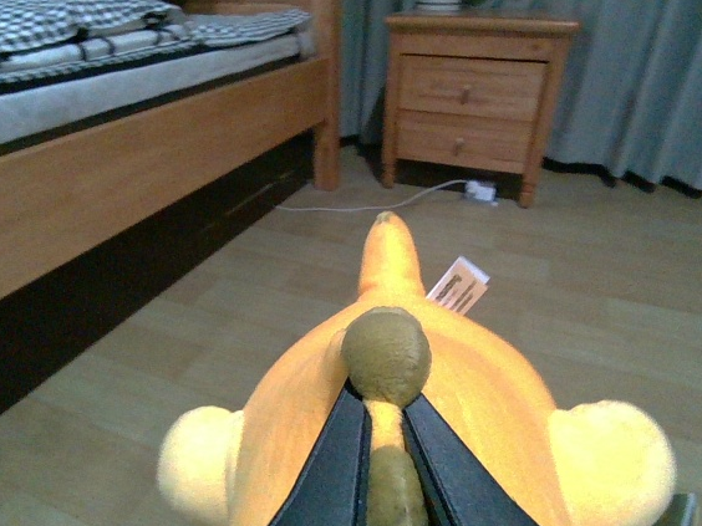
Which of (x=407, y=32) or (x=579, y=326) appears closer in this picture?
(x=579, y=326)

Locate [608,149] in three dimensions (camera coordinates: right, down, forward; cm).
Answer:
(88.3, -38.9, 173.5)

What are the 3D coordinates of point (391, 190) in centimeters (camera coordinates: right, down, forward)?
(12.7, -22.8, 158.6)

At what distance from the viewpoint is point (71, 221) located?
0.735m

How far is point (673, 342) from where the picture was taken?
0.987 m

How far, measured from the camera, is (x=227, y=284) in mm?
1088

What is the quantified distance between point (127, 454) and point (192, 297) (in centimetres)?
38.8

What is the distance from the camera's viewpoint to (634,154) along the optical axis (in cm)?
168.7

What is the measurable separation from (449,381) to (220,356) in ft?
2.796

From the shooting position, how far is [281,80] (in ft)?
3.830

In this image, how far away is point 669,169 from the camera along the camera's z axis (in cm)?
164.4

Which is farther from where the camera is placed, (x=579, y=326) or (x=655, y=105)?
(x=655, y=105)

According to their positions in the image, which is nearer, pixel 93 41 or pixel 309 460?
pixel 309 460

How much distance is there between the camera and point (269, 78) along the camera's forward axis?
111.7cm

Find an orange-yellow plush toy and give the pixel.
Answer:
(484, 396)

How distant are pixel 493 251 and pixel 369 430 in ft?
4.152

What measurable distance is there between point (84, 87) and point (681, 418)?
3.564 ft

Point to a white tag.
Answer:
[458, 284]

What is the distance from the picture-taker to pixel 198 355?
2.959ft
